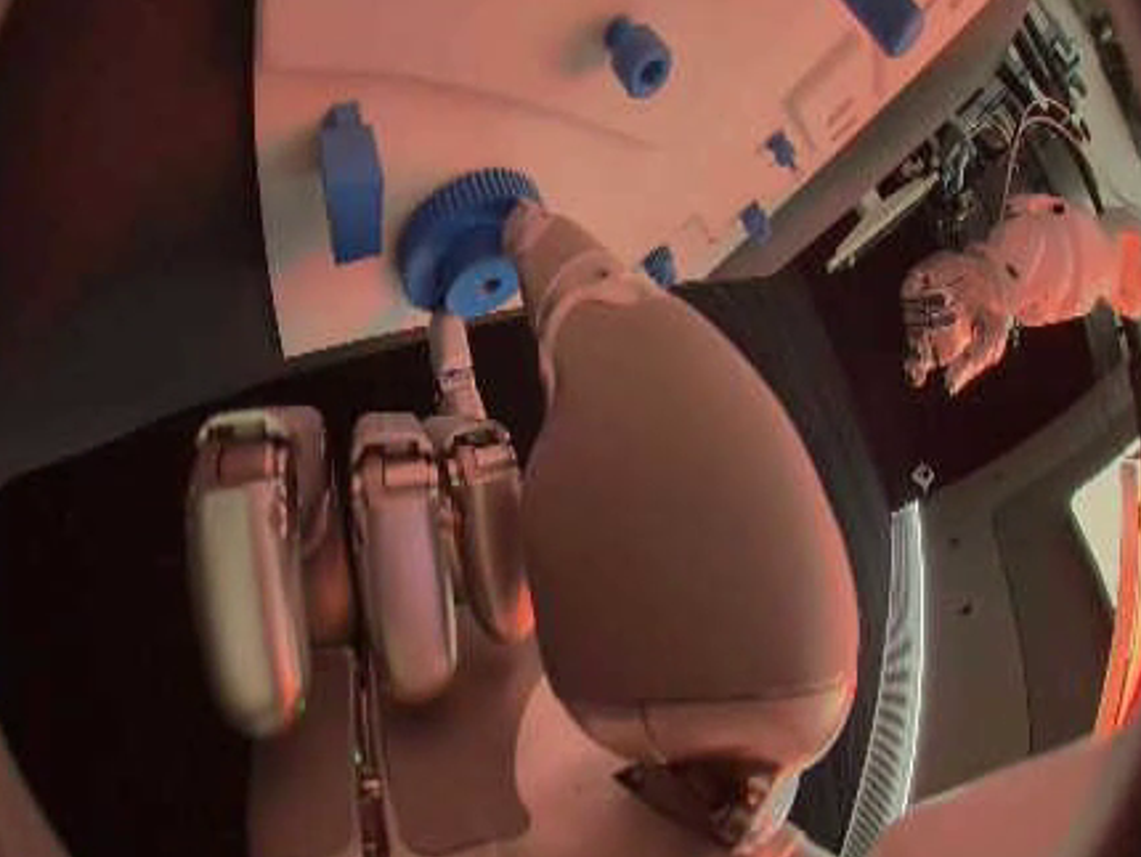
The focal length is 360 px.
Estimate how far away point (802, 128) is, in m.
0.172
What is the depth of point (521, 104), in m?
0.093
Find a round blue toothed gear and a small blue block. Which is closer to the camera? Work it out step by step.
Round blue toothed gear: pixel (452, 258), depth ~ 11.8 cm
Small blue block: pixel (348, 155), depth ~ 6.3 cm
Comparison: 6.3 < 11.8
Closer: small blue block
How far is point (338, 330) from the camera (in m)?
0.139
